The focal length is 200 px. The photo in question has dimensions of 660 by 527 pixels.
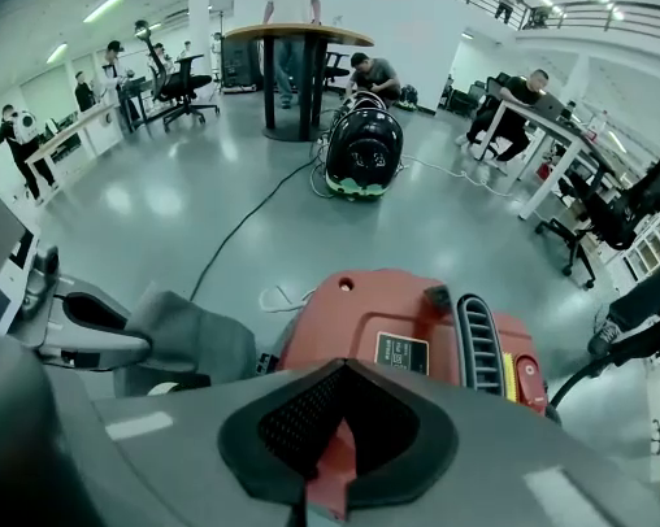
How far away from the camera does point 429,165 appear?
1267mm

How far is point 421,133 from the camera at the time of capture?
181.8 centimetres

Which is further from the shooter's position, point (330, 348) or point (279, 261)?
point (279, 261)

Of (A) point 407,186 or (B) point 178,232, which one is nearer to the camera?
(B) point 178,232

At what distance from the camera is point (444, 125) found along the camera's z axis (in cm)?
242.8

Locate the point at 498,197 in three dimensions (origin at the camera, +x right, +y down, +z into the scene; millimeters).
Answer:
(1279, -512, 1160)

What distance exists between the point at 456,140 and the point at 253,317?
2.719 meters

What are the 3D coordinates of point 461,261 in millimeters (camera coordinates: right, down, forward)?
(560, -9, 731)

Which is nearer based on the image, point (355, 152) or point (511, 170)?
point (355, 152)

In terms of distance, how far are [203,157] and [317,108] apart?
97.3 cm

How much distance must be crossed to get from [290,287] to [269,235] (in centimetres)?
23.7

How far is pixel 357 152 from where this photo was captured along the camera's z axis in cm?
64.7

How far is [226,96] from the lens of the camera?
2.351 m

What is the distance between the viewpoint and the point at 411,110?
2625mm

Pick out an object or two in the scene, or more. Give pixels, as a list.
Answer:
- red vacuum cleaner (382,309)

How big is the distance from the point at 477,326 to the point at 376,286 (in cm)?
7.3

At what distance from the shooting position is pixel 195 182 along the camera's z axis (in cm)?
90.6

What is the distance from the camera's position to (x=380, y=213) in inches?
33.37
